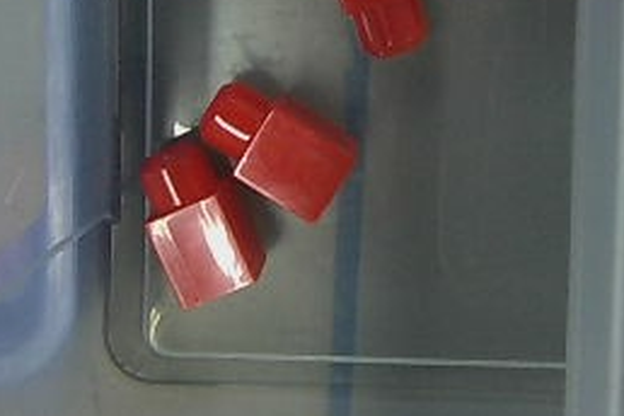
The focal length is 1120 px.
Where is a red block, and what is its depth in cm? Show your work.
Location: (293, 158)
Edge pixels: (208, 107), (341, 185)
Size in pixels = √((341 - 208)² + (185 - 107)²) = 154 px
Actual size ≈ 5.8 cm
Depth = focal length · actual size / size in pixels = 1120 · 5.8 / 154 = 42.2 cm
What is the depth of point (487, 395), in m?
0.464
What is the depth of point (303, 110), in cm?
43.8
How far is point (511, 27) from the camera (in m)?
0.443
